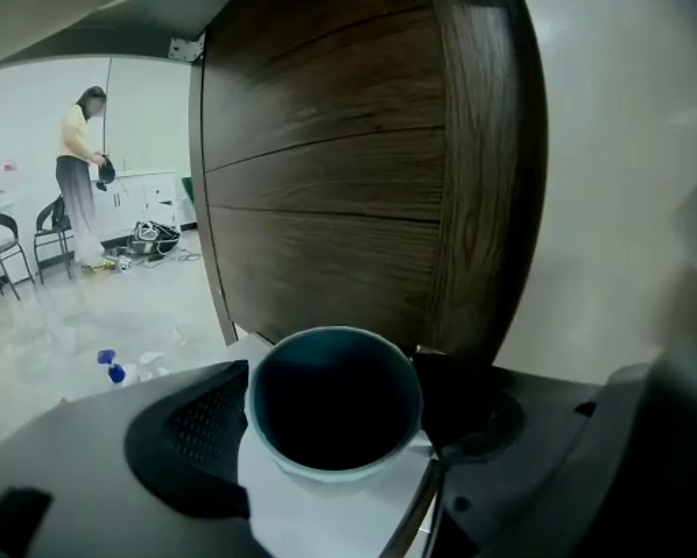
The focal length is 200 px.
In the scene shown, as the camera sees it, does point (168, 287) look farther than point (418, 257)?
Yes

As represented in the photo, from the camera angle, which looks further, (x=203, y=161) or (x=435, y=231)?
(x=203, y=161)

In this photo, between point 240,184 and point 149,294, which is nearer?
point 240,184

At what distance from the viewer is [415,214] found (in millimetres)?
122

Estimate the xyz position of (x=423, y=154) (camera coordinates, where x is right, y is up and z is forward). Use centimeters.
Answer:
(4.5, 7.1, 10.5)

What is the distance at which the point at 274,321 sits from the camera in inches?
10.49

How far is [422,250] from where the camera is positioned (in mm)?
128

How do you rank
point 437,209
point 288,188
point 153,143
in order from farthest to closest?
point 153,143, point 288,188, point 437,209

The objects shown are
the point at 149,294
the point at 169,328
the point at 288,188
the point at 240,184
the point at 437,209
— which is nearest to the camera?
the point at 437,209

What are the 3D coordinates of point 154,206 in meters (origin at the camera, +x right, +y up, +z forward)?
(-2.004, 0.729, 1.522)

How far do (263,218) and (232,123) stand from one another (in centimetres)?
13.5

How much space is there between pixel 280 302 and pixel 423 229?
0.612 ft

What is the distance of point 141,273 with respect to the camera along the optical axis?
3.100 feet

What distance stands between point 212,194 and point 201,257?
1314 millimetres

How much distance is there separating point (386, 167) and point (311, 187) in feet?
0.22

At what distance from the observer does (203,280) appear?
944 mm

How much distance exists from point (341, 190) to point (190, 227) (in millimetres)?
3129

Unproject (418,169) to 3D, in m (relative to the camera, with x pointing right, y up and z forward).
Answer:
(0.042, 0.064, 0.110)

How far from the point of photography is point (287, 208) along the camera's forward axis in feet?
0.60

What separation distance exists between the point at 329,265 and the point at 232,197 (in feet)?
0.57

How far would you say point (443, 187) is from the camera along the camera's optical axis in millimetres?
106

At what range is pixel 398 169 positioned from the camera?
0.382ft

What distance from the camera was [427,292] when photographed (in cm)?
13.6
